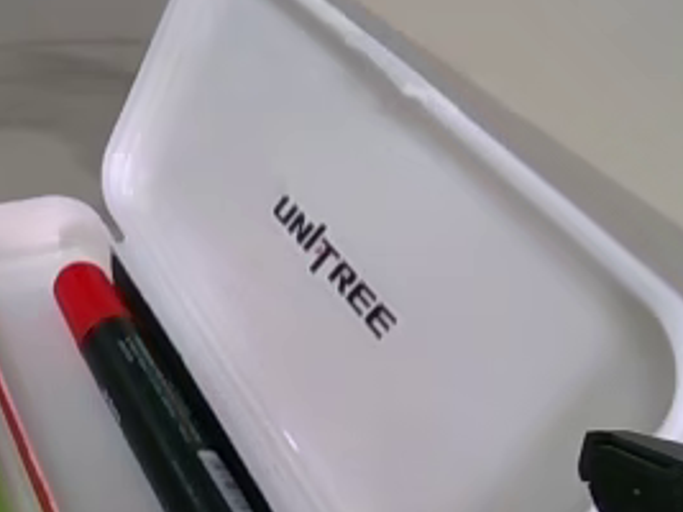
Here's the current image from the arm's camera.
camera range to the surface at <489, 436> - 19.5cm
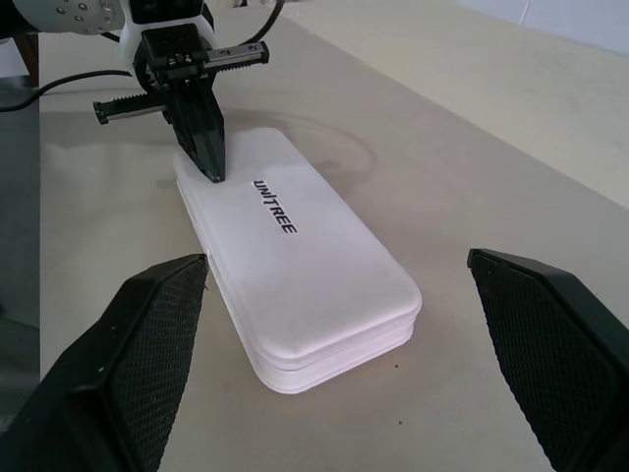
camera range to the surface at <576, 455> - 6.2cm
